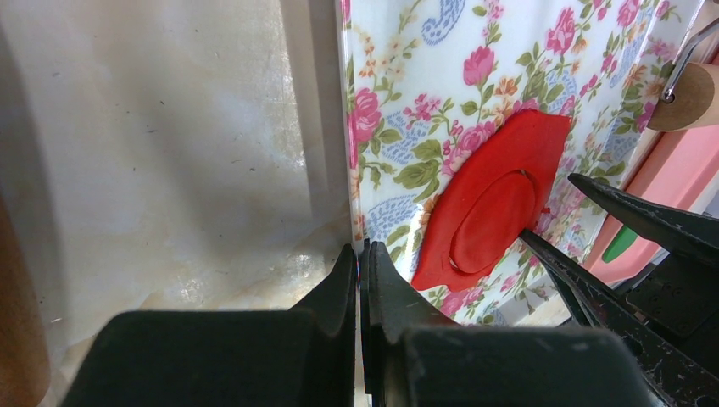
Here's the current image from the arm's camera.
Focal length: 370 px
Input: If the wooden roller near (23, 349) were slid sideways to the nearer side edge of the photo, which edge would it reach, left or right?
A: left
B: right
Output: A
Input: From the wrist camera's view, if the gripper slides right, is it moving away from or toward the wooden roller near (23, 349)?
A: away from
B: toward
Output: A
